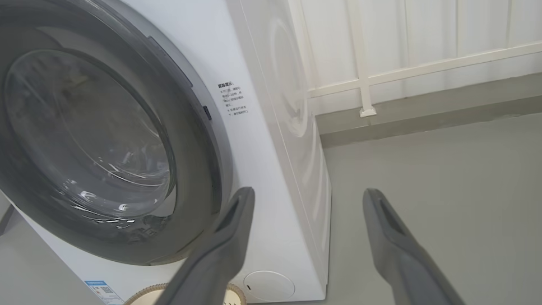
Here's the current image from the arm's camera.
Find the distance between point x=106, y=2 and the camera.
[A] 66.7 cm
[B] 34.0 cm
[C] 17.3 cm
B
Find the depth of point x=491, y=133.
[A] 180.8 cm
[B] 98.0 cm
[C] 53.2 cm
B
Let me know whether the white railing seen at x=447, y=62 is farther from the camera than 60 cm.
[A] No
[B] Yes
B
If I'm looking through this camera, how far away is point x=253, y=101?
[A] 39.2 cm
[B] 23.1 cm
A
